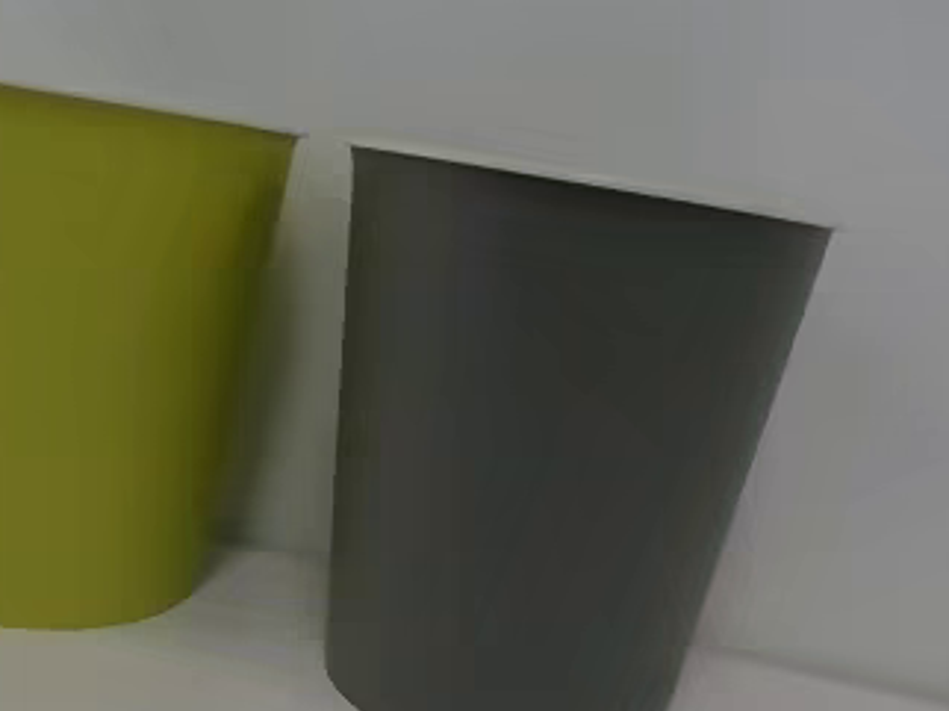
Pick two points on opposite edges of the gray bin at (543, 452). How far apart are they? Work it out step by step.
Actual size ≈ 16.1 cm
Opposite edges: (340, 437), (731, 507)
Size in the image = √((731 − 340)² + (507 − 437)²) = 397 px
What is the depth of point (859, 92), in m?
0.54
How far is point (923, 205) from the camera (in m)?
0.55
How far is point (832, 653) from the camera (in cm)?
62.3
